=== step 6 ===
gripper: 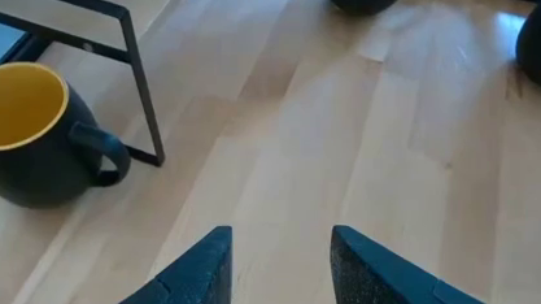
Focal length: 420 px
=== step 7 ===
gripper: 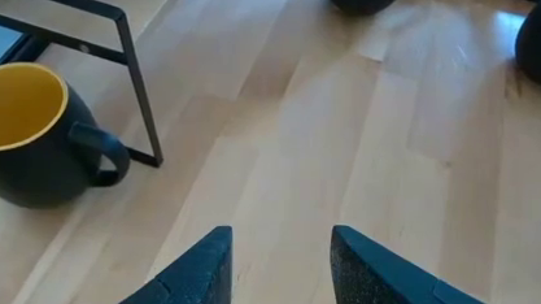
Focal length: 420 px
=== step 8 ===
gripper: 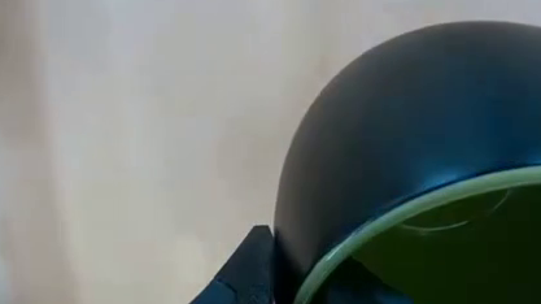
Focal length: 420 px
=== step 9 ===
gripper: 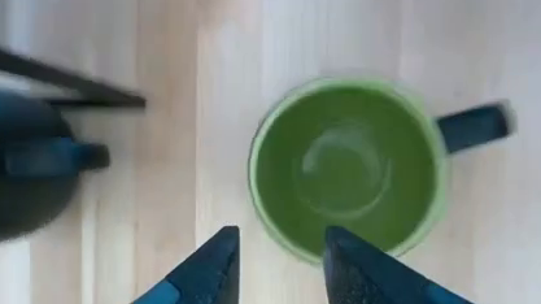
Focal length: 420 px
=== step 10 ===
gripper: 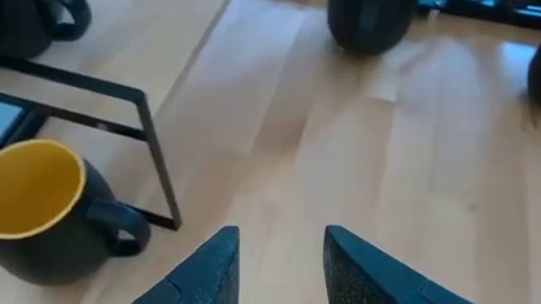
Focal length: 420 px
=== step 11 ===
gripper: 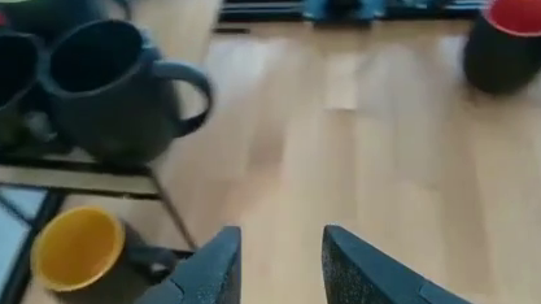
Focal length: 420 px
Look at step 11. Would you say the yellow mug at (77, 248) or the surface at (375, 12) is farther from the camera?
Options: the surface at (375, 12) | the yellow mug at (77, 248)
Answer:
the surface at (375, 12)
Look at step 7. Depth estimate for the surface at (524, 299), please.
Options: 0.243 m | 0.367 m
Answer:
0.367 m
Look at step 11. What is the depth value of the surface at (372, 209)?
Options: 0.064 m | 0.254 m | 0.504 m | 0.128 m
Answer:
0.504 m
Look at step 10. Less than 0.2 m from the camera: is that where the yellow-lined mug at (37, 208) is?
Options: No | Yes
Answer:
No
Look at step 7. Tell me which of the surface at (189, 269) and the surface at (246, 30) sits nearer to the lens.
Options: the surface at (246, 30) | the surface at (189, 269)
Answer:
the surface at (189, 269)
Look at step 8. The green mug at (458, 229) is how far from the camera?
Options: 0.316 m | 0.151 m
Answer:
0.151 m
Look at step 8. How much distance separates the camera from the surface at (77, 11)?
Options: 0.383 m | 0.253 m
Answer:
0.253 m
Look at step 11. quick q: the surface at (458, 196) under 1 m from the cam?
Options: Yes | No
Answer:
Yes
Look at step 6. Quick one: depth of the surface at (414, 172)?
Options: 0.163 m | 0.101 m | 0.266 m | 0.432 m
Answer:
0.432 m
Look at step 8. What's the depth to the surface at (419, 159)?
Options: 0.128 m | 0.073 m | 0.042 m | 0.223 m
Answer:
0.073 m
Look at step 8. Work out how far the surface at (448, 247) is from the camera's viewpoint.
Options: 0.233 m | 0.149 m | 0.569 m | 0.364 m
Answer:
0.149 m
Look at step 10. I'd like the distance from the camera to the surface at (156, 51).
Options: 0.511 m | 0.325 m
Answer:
0.325 m
